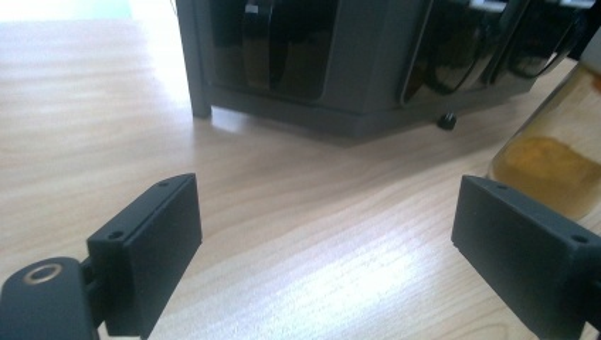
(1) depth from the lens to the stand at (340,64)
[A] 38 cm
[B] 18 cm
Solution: B
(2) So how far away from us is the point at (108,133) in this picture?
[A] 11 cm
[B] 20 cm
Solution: B
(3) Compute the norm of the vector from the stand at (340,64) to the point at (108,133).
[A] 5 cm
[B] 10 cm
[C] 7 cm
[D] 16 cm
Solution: D
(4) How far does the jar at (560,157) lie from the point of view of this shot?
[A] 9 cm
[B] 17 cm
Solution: B
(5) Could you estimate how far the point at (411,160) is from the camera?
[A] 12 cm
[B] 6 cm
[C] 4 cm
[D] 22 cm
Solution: D
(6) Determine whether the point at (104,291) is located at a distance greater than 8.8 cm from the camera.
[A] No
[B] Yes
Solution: A
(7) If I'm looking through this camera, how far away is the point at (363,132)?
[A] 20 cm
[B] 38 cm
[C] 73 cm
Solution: A
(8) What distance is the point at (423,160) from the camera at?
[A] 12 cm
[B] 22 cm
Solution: B
